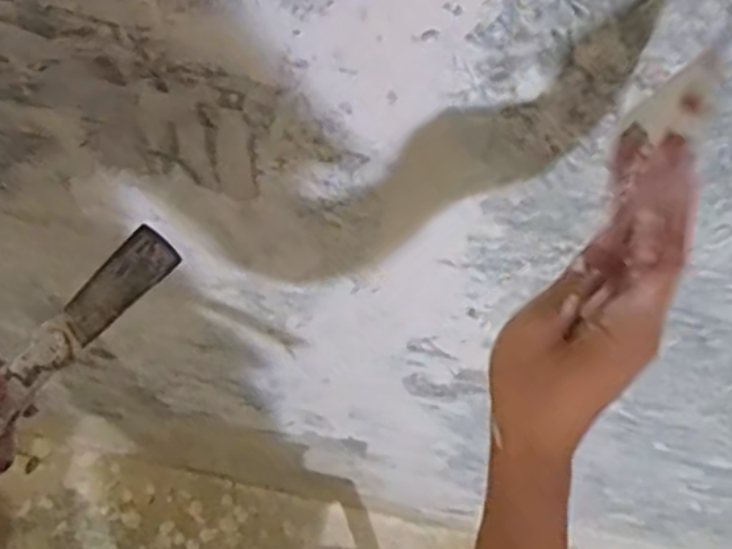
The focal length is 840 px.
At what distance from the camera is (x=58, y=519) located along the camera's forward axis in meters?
1.61

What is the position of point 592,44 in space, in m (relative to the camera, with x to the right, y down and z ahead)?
(0.121, -0.123, 0.462)

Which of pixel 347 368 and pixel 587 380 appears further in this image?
pixel 347 368

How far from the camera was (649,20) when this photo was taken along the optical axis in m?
0.44

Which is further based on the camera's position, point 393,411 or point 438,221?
point 393,411

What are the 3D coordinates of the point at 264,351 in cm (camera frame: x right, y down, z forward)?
(-11.9, 9.0, 98.0)

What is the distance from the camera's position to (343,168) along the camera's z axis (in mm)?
605

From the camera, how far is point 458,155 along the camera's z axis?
57.1 cm

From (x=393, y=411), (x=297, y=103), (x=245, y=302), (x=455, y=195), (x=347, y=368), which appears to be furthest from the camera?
(x=393, y=411)

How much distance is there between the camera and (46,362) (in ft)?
1.71

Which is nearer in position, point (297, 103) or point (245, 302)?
point (297, 103)

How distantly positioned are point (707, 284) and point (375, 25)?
13.59 inches

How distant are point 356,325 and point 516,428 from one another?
40.8 cm

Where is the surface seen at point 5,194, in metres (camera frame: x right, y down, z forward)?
(-0.331, -0.074, 0.755)

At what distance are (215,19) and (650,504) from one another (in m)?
0.97

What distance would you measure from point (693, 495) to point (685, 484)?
33 mm

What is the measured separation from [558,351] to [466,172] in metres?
0.19

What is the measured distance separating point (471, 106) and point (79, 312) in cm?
28.2

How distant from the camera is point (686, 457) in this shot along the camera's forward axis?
1018 millimetres

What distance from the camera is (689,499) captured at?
1152 millimetres

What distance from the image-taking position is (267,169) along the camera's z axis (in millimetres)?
624

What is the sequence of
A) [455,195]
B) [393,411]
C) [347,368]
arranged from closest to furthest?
[455,195], [347,368], [393,411]

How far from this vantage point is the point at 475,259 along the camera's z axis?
68.7 centimetres
